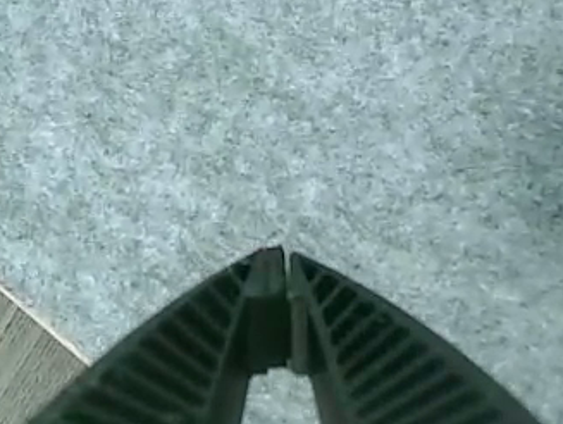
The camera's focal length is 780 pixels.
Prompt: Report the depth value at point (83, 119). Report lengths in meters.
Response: 0.226 meters

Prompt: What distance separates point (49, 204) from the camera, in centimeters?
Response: 23.4 centimeters

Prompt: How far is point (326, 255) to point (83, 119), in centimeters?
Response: 8.0 centimeters

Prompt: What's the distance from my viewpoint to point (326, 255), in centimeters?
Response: 21.1 centimeters

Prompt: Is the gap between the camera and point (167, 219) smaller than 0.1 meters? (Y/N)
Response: N

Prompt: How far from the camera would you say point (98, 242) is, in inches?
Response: 9.1 inches

